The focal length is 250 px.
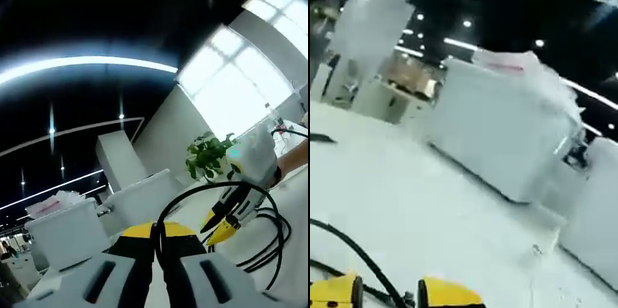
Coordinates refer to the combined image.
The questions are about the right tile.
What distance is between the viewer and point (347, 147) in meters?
0.400

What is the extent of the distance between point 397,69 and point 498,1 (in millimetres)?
2114

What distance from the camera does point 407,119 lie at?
3.259 m

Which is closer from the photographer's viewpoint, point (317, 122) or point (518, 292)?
point (518, 292)

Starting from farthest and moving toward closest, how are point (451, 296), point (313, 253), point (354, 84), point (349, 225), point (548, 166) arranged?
1. point (354, 84)
2. point (548, 166)
3. point (349, 225)
4. point (313, 253)
5. point (451, 296)

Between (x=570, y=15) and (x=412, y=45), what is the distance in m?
3.571

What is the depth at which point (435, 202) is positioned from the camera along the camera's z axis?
15.14 inches

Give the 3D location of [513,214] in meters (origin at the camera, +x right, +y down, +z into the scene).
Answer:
(0.118, 0.135, 0.562)

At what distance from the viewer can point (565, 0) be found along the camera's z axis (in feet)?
9.276

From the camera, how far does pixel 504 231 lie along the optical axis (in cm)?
42.8

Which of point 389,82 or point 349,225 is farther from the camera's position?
point 389,82

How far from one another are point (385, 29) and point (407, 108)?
8.125 ft

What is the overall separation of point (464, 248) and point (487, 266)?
0.037 meters

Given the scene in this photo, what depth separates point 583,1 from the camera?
2.635 meters

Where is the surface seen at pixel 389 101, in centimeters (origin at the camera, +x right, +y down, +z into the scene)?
(-112.8, -82.3, 377.8)

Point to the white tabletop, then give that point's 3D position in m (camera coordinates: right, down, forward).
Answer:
(362, 179), at (-0.135, 0.035, 0.319)

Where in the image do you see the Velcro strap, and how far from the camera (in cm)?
(313, 137), 34.2 cm

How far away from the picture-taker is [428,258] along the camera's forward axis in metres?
0.239

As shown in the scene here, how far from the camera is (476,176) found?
0.736 metres
